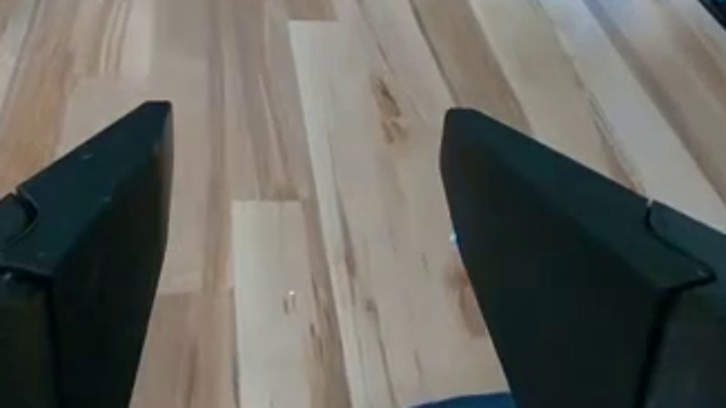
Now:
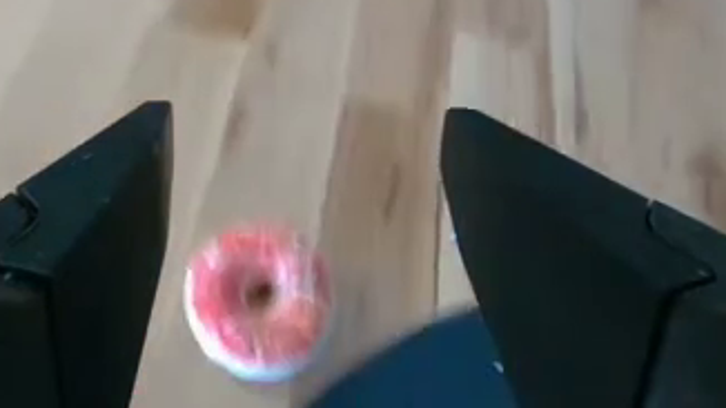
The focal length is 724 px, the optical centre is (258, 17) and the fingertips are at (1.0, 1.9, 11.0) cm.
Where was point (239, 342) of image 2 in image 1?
out of view
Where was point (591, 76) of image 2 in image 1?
[353, 215]
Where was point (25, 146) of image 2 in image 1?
out of view
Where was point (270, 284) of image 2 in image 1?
out of view
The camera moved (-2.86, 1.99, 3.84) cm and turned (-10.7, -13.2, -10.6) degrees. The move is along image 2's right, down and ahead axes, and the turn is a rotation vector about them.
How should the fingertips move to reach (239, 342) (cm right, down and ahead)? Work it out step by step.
Match in image 1: out of view, so can't triangulate
Estimated depth ≈ 21.9 cm
Right of the camera = (x - centre x) * depth / focal length = (239 - 258) * 21.9 / 724 = -0.6 cm
Down from the camera = (y - centre y) * depth / focal length = (342 - 17) * 21.9 / 724 = 9.8 cm
Offset = (right, down, depth) - fingertips = (-0.6, 9.8, 21.9) - (1.0, 1.9, 11.0) = (-1.6, 7.9, 10.9) cm
Would the fingertips close on that exact spot? no
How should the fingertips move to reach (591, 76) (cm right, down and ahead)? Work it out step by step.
Match in image 1: (353, 215)
Lens distortion: small
With the camera's turn undone = (353, 215) rotated by (10.7, 13.2, 10.6) degrees = (497, 112)
Shift in x = 497 - 591 = -94 px
Pixels from centre = 497 - 258 = 239 px
Depth = (focal length * move right - pixels from centre * move ahead) / shift = (724 * (-2.86) - 239 * 3.84) / (-94) = (-2070.64 - 917.76) / (-94) = -2988.4 / (-94) = 31.8 cm
Right of the camera = (x - centre x) * depth / focal length = (591 - 258) * 31.8 / 724 = 14.6 cm
Down from the camera = (y - centre y) * depth / focal length = (76 - 17) * 31.8 / 724 = 2.6 cm
Offset = (right, down, depth) - fingertips = (14.6, 2.6, 31.8) - (1.0, 1.9, 11.0) = (13.6, 0.7, 20.8) cm
Would the fingertips close on that exact spot? no
